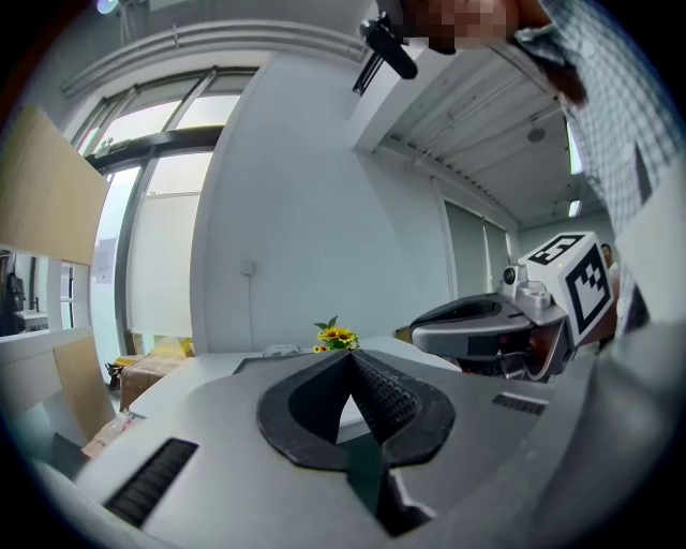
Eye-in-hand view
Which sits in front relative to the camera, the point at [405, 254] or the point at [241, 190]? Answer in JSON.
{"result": "point at [241, 190]"}
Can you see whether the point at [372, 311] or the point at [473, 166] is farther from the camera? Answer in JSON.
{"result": "point at [473, 166]"}
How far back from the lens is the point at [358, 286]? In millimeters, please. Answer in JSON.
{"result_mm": 1178}
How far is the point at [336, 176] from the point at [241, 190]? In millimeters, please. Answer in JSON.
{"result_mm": 723}
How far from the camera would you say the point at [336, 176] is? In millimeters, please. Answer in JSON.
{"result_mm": 1195}
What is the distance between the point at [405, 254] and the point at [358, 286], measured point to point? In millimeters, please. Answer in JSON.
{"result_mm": 557}
